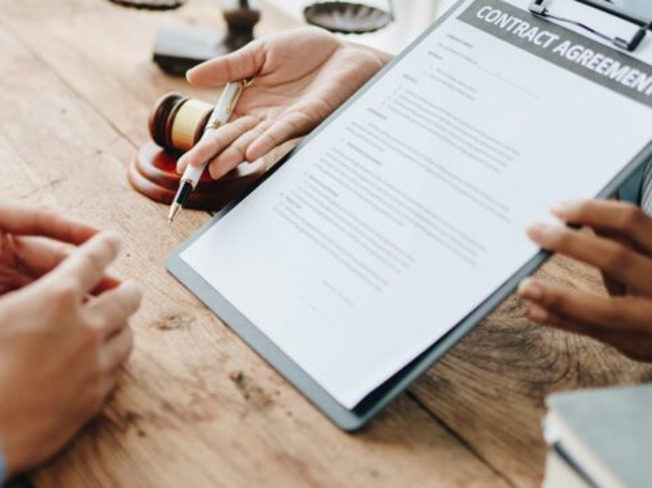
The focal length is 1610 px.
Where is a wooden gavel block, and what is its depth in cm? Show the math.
Location: (169, 146)
Edges: (148, 120), (227, 202)
Apparent span = sqrt((227 - 148)**2 + (202 - 120)**2) = 114 px
Actual span ~ 8.6 cm
Distance = focal length * actual span / apparent span = 1610 * 8.6 / 114 = 121.5 cm
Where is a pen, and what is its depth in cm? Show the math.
Location: (208, 129)
Edges: (168, 222), (236, 83)
Apparent span = sqrt((236 - 168)**2 + (222 - 83)**2) = 155 px
Actual span ~ 11.6 cm
Distance = focal length * actual span / apparent span = 1610 * 11.6 / 155 = 120.5 cm
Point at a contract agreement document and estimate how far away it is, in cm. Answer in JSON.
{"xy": [437, 181], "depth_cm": 103.8}
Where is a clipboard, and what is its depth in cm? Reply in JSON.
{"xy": [511, 283], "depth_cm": 97.0}
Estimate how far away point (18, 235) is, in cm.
103.7
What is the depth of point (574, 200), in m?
0.98
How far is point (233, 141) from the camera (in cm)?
117.8
